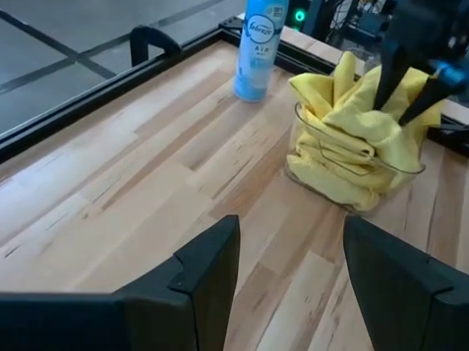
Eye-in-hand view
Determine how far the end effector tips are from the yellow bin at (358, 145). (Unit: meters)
It's 0.283 m.

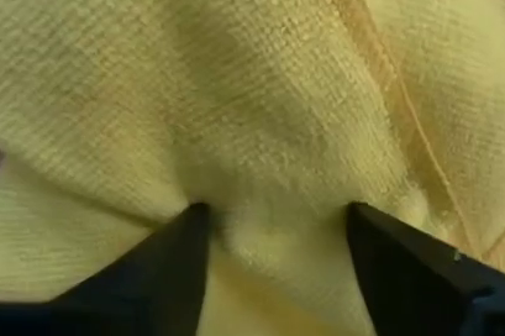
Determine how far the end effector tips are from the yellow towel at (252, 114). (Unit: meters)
It's 0.032 m.

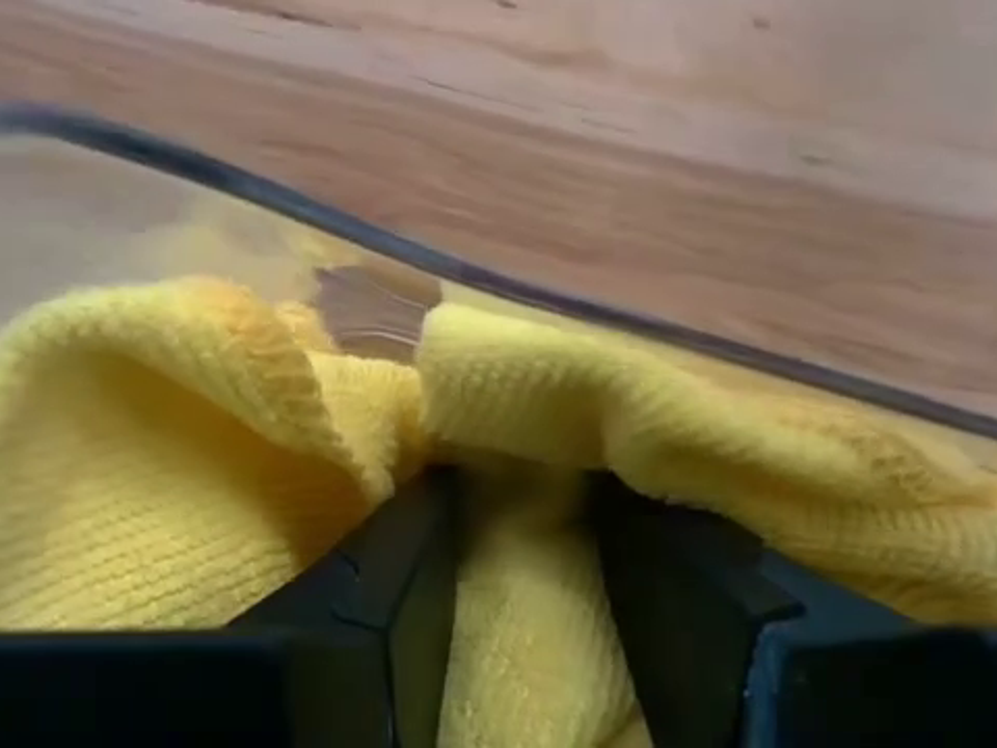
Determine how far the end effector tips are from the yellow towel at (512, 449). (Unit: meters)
It's 0.008 m.

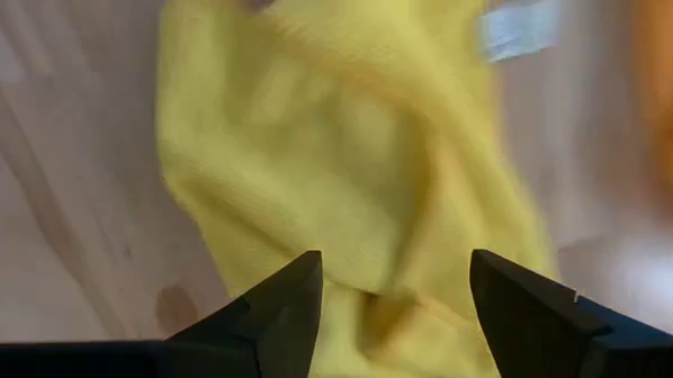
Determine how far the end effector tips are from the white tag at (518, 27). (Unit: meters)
It's 0.119 m.

